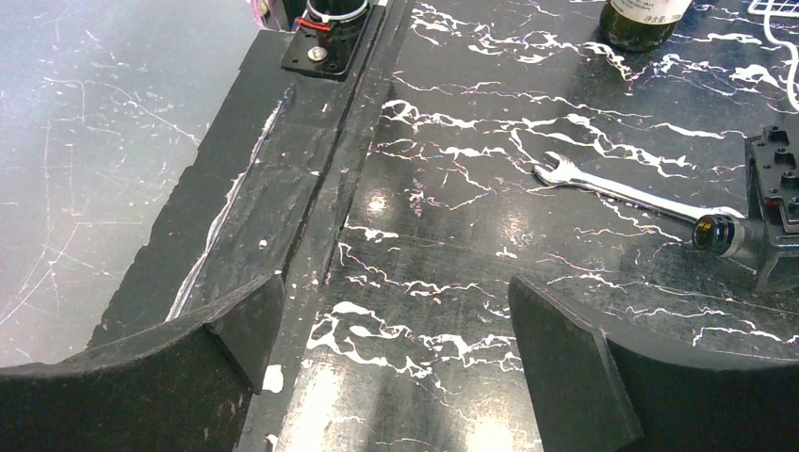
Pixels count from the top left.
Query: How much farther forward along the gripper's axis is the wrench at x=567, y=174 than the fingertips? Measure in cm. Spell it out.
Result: Eighteen centimetres.
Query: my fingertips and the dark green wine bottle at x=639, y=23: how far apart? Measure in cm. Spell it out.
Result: Forty centimetres.
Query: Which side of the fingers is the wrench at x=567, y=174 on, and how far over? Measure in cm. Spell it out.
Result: Fifteen centimetres right.
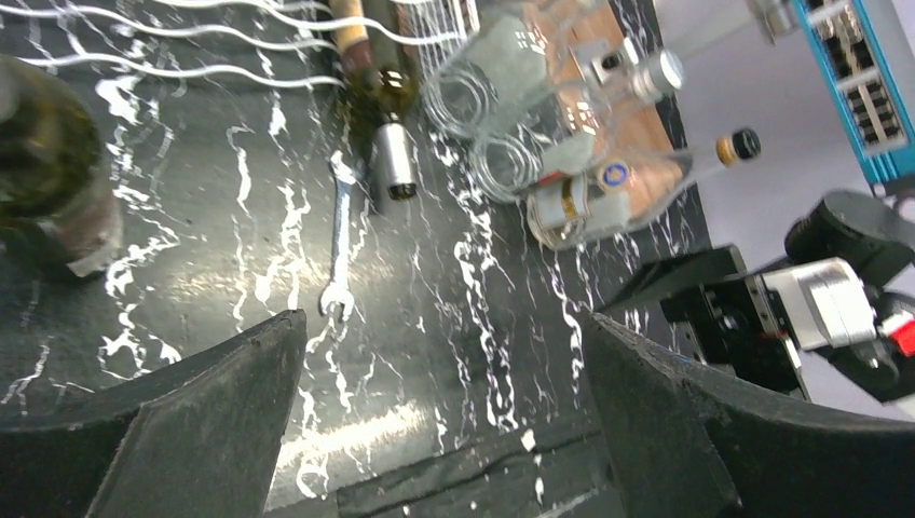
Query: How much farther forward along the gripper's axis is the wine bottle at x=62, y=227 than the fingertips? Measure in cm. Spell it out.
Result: Seven centimetres.
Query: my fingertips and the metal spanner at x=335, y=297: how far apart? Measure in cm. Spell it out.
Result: Thirty-one centimetres.
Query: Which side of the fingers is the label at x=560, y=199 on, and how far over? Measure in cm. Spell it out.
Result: Thirteen centimetres right.
